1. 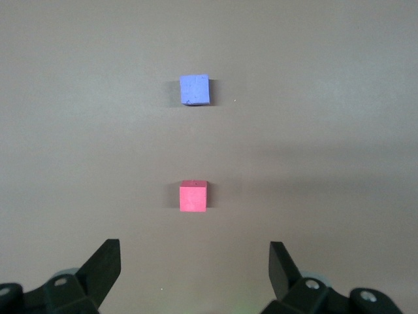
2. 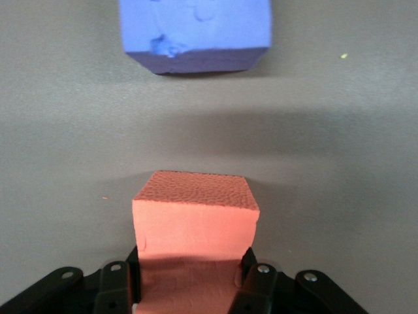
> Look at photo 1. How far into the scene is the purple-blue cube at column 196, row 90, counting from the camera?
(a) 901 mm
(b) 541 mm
b
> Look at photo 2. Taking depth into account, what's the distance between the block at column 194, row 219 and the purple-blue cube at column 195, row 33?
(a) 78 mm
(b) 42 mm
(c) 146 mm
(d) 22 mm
a
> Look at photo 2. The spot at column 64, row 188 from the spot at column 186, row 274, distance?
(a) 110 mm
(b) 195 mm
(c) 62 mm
a
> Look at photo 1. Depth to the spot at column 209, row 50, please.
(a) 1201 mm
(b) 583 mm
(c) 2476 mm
b
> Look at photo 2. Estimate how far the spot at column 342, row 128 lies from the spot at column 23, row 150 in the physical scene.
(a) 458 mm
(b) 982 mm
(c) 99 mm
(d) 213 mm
d
